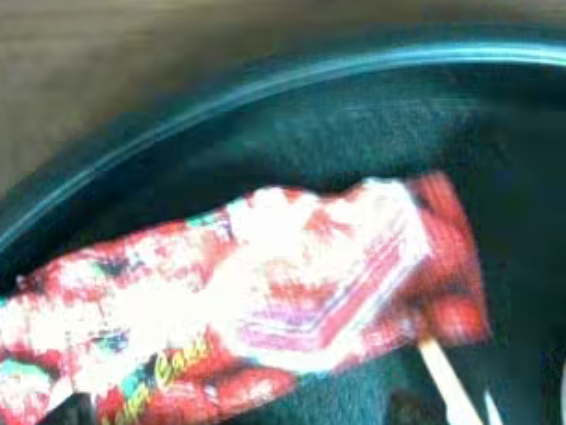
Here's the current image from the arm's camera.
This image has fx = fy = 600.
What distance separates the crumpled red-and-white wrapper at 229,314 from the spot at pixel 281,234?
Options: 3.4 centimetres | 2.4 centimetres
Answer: 2.4 centimetres
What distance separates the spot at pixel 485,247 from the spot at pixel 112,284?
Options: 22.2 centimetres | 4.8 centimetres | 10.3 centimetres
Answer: 10.3 centimetres
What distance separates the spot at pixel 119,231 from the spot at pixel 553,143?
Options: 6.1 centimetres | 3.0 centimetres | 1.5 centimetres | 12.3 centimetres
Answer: 12.3 centimetres
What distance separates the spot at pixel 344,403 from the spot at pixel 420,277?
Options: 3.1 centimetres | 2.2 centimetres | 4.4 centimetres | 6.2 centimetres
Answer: 4.4 centimetres
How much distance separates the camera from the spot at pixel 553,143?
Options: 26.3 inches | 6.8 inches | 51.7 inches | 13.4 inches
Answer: 6.8 inches
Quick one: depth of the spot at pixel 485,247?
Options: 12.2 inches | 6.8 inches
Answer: 6.8 inches
